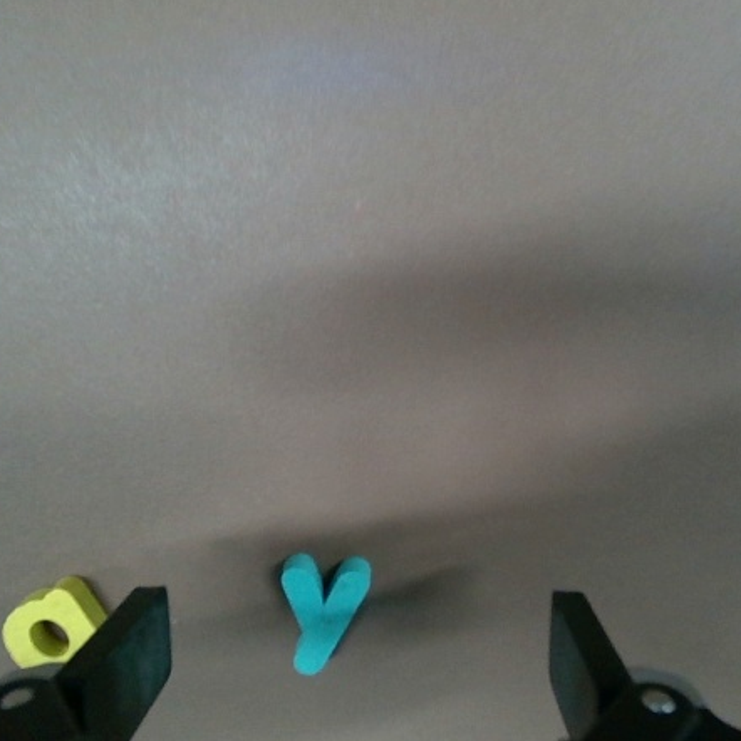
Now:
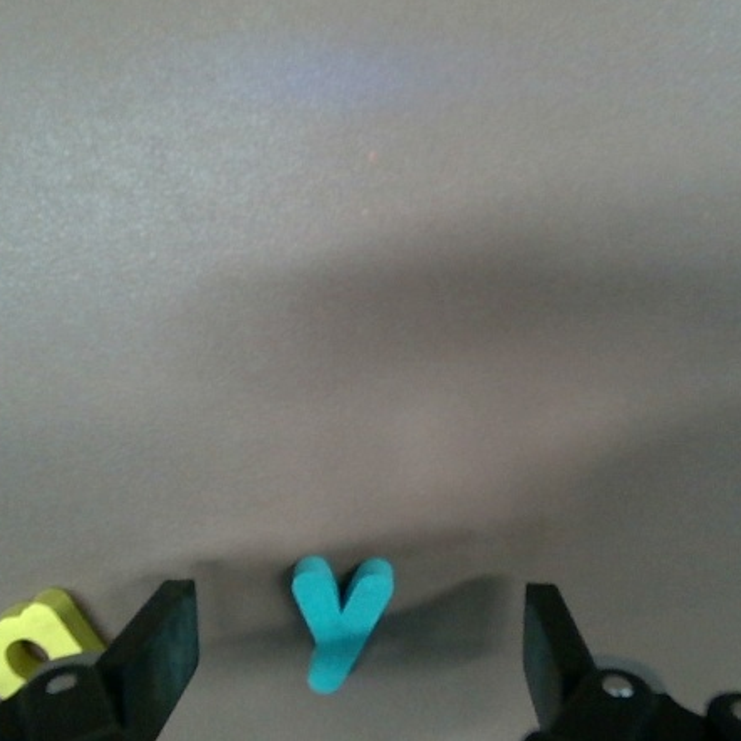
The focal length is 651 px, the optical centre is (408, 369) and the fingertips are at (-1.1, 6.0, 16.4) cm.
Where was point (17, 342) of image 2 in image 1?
[46, 361]
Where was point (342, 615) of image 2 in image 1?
[325, 606]
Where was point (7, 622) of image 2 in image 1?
[31, 605]
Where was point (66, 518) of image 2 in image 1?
[84, 515]
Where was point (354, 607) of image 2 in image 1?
[336, 599]
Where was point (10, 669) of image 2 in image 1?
[34, 646]
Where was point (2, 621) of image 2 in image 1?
[27, 603]
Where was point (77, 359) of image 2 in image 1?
[98, 377]
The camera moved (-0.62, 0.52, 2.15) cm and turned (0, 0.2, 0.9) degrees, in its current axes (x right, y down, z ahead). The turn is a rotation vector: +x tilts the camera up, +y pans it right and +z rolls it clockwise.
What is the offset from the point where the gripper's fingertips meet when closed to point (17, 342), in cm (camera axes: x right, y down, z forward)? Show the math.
Match in image 1: (46, 361)
Lens distortion: small
With the camera's turn undone = (46, 361) rotated by (0, -0.2, -0.9) degrees = (43, 367)
Parallax in x = 43 - 17 = 26 px
Pixels from centre = 43 - 408 = -365 px
Depth = (focal length * move right - pixels from centre * move ahead) / parallax = (651 * (-0.62) - (-365) * 2.15) / 26 = (-403.62 - (-784.75)) / 26 = 381.13 / 26 = 14.7 cm
Right of the camera = (x - centre x) * depth / focal length = (17 - 408) * 14.7 / 651 = -8.8 cm
Down from the camera = (y - centre y) * depth / focal length = (342 - 369) * 14.7 / 651 = -0.6 cm
From the fingertips = (right, down, depth) - fingertips = (-8.8, -0.6, 14.7) - (-1.1, 6.0, 16.4) = (-7.7, -6.6, -1.7) cm
Between the fingers? no
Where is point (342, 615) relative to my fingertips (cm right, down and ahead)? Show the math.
Match in image 1: (325, 606)
Lens distortion: small, but the parallax is too slight for a reliable depth
Depth by eye ≈ 15.5 cm
Right of the camera = (x - centre x) * depth / focal length = (342 - 408) * 15.5 / 651 = -1.6 cm
Down from the camera = (y - centre y) * depth / focal length = (615 - 369) * 15.5 / 651 = 5.9 cm
From the fingertips = (right, down, depth) - fingertips = (-1.6, 5.9, 15.5) - (-1.1, 6.0, 16.4) = (-0.5, -0.1, -0.9) cm
Between the fingers? yes
